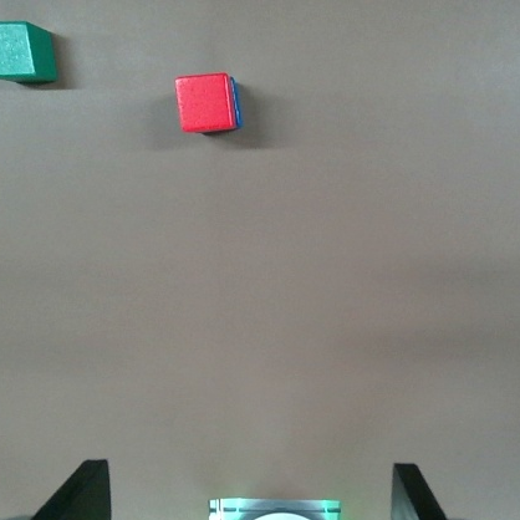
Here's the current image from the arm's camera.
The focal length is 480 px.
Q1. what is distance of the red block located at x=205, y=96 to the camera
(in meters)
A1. 0.471 m

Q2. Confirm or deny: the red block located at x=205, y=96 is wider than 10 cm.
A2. no

